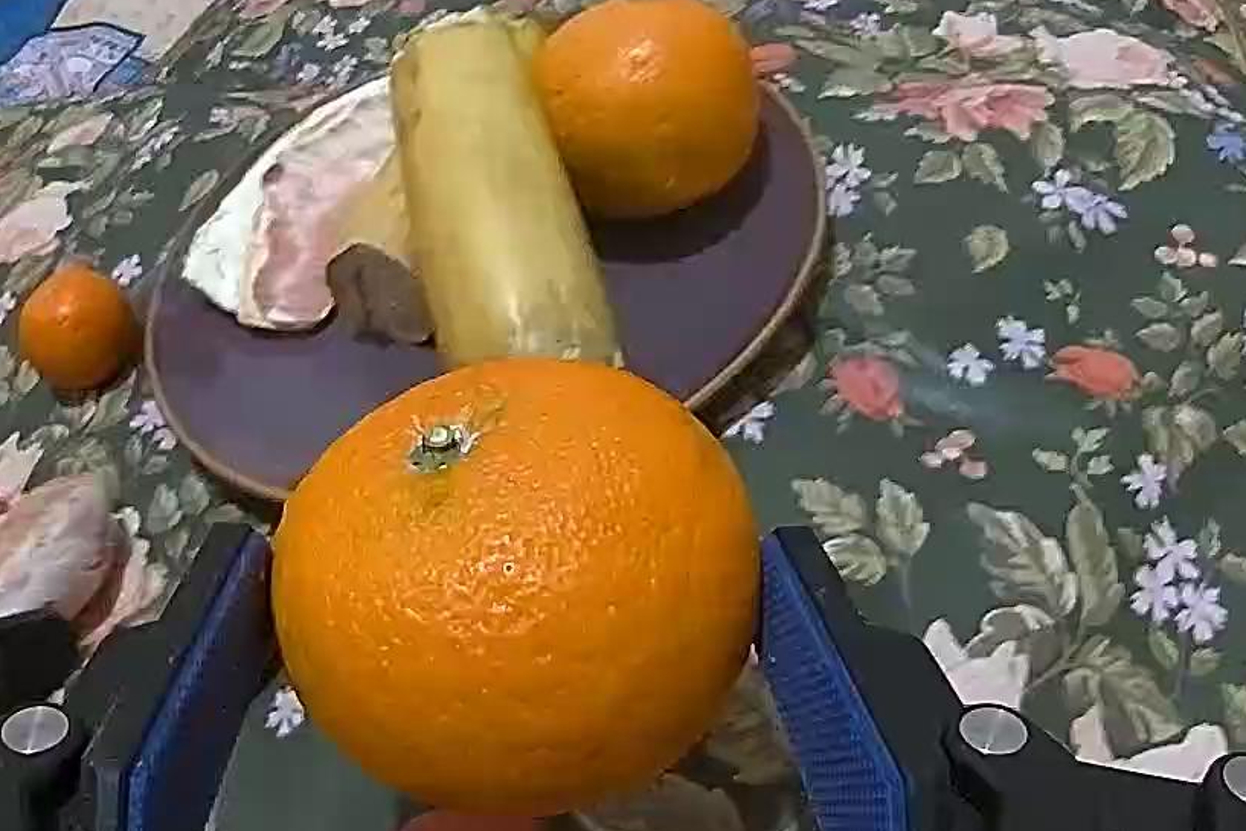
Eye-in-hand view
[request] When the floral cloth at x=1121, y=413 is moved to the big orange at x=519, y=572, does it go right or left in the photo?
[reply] left
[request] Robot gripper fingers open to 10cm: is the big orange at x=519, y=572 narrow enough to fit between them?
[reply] yes
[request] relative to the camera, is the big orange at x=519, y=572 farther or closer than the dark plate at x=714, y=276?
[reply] closer
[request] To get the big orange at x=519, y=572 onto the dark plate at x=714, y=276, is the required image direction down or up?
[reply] up
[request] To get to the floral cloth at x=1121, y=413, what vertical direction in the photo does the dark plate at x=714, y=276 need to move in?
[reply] down
